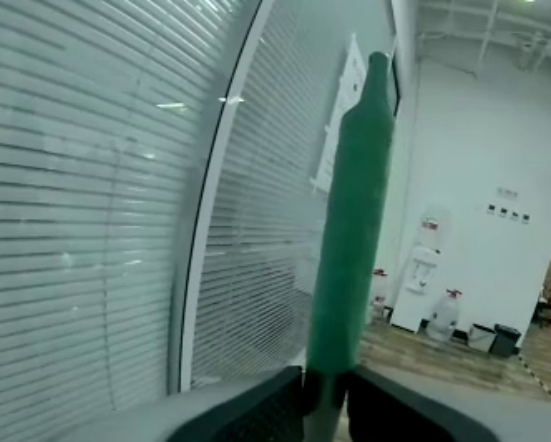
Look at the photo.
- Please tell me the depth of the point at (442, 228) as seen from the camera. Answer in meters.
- The point at (442, 228) lies at roughly 2.3 m from the camera.
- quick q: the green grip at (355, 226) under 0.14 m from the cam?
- yes
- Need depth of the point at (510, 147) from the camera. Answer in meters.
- The point at (510, 147) lies at roughly 2.0 m from the camera.
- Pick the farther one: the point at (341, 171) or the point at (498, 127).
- Seen from the camera, of the point at (341, 171) and the point at (498, 127) the further one is the point at (498, 127).
